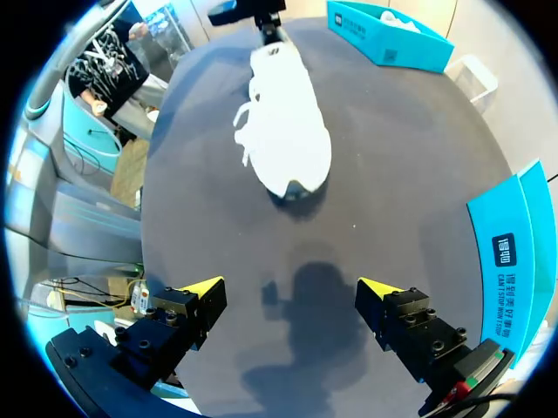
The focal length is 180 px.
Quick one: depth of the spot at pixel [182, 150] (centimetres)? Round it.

Close to 33 cm.

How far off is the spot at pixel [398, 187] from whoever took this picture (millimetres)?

254 mm.

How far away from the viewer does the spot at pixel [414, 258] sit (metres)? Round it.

Roughly 0.23 m.

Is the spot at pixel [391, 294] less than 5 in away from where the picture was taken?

yes

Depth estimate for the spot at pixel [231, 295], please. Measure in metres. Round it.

It's 0.25 m away.

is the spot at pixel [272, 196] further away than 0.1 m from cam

yes

